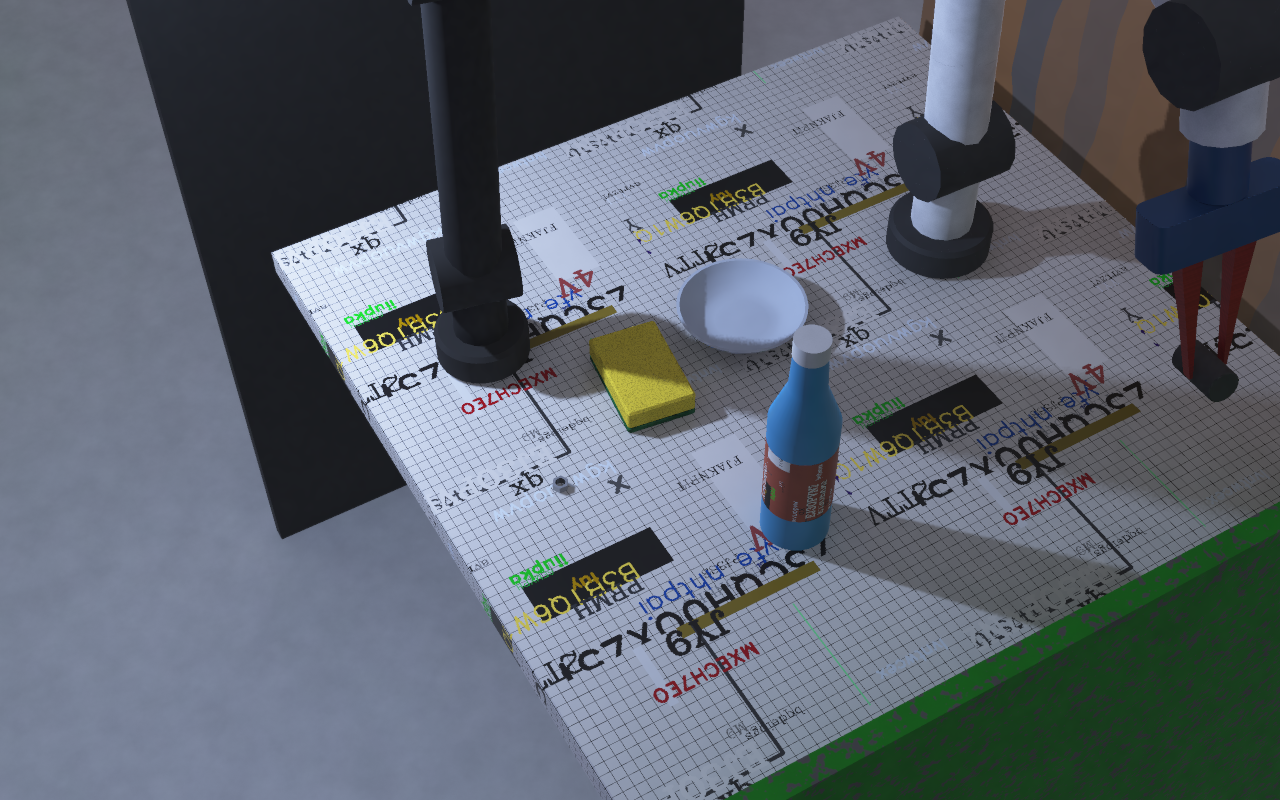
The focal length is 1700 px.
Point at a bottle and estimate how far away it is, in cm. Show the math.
Position in the image: (802, 447)
Endpoints: (766, 434), (839, 440)
Size in the image = √((839 − 766)² + (440 − 434)²) = 73 px
True size ≈ 5.8 cm
Depth = focal length × true size / size in the image = 1700 × 5.8 / 73 = 135.1 cm
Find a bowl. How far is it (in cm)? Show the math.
Position in the image: (742, 305)
Endpoints: (677, 306), (807, 306)
Size in the image = 807 − 677 = 130 px
True size ≈ 12.3 cm
Depth = focal length × true size / size in the image = 1700 × 12.3 / 130 = 160.8 cm
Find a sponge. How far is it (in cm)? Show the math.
Position in the image: (642, 376)
Endpoints: (608, 393), (674, 359)
Size in the image = √((674 − 608)² + (393 − 359)²) = 74 px
True size ≈ 7.1 cm
Depth = focal length × true size / size in the image = 1700 × 7.1 / 74 = 163.1 cm
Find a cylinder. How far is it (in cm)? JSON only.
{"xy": [1209, 373], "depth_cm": 135.0}
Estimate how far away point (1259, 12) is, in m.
1.143
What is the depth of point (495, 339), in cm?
155.3
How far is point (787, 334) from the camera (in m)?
1.586
